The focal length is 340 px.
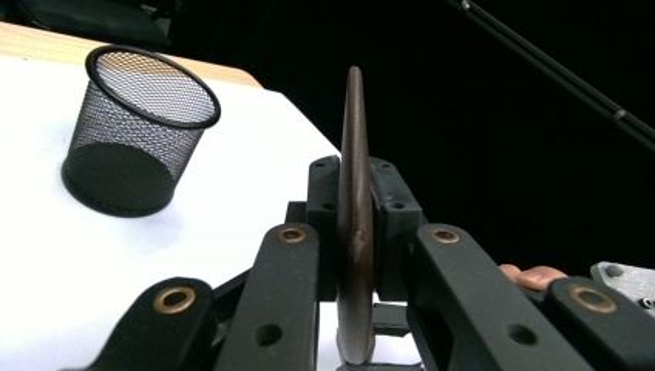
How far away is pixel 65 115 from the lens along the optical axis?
0.30m

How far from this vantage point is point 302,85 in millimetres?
1431

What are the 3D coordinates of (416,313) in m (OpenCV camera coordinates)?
(0.021, 0.029, 0.076)

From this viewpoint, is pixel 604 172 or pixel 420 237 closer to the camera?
pixel 420 237

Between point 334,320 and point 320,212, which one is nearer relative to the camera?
point 320,212

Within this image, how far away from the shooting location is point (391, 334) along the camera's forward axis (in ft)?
0.57

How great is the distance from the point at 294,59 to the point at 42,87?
1215 millimetres

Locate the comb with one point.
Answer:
[352,224]

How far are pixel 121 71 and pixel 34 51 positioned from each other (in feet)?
0.67

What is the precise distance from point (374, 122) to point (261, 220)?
1.00 meters

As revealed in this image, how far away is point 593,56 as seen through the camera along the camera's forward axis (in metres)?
0.89

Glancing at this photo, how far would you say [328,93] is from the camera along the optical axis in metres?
1.37

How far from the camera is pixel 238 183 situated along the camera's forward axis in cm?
37.5

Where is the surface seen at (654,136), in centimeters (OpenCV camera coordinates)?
(83.0, -12.1, 84.0)

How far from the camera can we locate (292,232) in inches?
3.09

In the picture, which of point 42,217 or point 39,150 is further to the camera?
point 39,150

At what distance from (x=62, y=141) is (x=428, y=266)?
320mm

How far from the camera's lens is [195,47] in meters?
1.41
